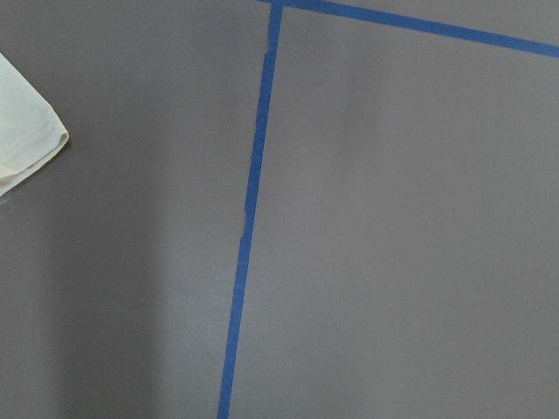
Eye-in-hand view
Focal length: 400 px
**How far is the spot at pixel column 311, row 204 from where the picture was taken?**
35.7 centimeters.

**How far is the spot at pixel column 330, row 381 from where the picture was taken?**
37.6 centimeters.

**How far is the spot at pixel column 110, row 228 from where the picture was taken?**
34.0 centimeters.

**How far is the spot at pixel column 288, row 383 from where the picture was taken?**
37.2 centimeters.

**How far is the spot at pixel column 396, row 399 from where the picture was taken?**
38.6 centimeters.

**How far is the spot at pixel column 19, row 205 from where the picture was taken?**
33.1 centimeters.

